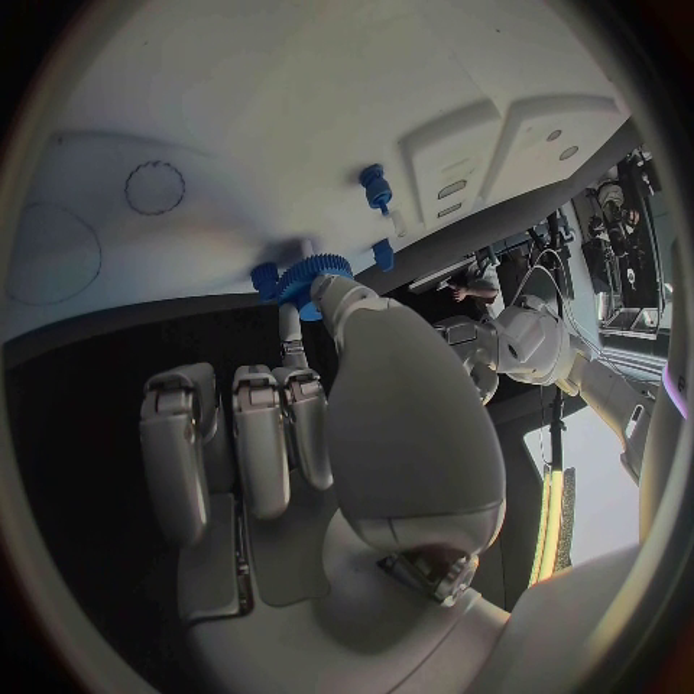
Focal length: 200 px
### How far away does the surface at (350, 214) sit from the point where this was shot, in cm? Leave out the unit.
13

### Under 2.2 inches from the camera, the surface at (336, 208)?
no

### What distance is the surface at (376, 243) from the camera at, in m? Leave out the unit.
0.19

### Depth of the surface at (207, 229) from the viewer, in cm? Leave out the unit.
8

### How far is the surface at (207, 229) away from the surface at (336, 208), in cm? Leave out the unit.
8

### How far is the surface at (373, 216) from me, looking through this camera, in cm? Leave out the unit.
14

